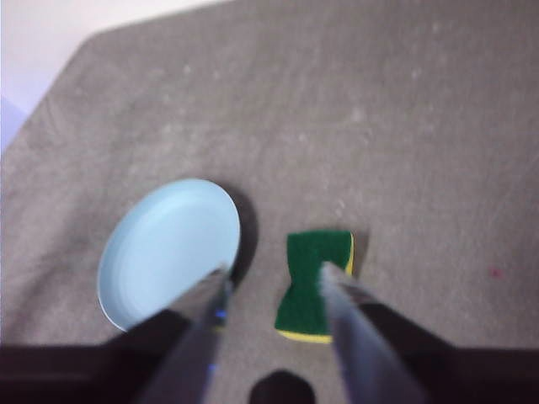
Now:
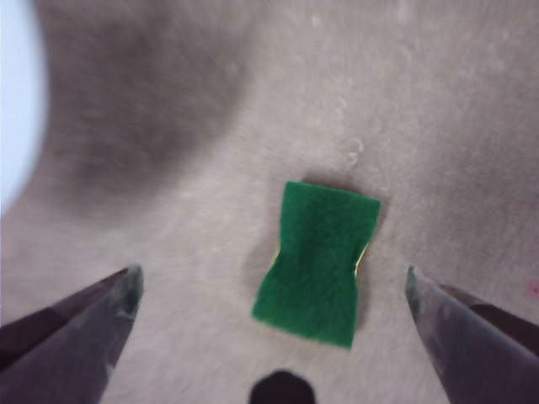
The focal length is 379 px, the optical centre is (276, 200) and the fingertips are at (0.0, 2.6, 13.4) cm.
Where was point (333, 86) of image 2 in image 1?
[318, 172]
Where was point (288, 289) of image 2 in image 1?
[296, 304]
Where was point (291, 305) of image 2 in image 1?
[299, 314]
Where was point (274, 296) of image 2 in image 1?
[288, 312]
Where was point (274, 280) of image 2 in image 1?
[287, 301]
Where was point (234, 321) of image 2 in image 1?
[271, 343]
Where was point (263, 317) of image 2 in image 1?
[281, 328]
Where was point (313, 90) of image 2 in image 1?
[306, 178]
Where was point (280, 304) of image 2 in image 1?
[292, 316]
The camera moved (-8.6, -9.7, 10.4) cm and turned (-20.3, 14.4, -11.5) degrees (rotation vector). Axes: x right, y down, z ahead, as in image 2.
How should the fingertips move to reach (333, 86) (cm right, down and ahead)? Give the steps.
Same point in image 1: (318, 172)
Lens distortion: small
With the camera's turn undone = (318, 172) rotated by (20.3, -14.4, 11.5) degrees = (241, 27)
Shift in x = 241 − 333 = -92 px
Pixels from centre = 241 − 276 = -35 px
Depth = (focal length × move right − pixels from centre × move ahead) / shift = (379 × (-8.6) − (-35) × 10.4) / (-92) = (-3259.4 − (-364)) / (-92) = -2895.4 / (-92) = 31.5 cm
Right of the camera = (x − centre x) × depth / focal length = (333 − 276) × 31.5 / 379 = 4.7 cm
Down from the camera = (y − centre y) × depth / focal length = (86 − 200) × 31.5 / 379 = -9.5 cm
Offset = (right, down, depth) − fingertips = (4.7, -9.5, 31.5) − (0.0, 2.6, 13.4) = (4.7, -12.1, 18.1) cm
Between the fingers? no
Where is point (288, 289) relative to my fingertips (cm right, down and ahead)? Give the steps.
Same point in image 1: (296, 304)
Lens distortion: small
With the camera's turn undone = (296, 304) rotated by (20.3, -14.4, 11.5) degrees = (193, 160)
Shift in y = 160 − 289 = -129 px
Pixels from centre = 160 − 200 = -40 px
Depth = (focal length × move down − pixels from centre × move ahead) / shift = (379 × (-9.7) − (-40) × 10.4) / (-129) = (-3676.3 − (-416)) / (-129) = -3260.3 / (-129) = 25.3 cm
Right of the camera = (x − centre x) × depth / focal length = (288 − 276) × 25.3 / 379 = 0.8 cm
Down from the camera = (y − centre y) × depth / focal length = (289 − 200) × 25.3 / 379 = 5.9 cm
Offset = (right, down, depth) − fingertips = (0.8, 5.9, 25.3) − (0.0, 2.6, 13.4) = (0.8, 3.3, 11.9) cm
Between the fingers? no
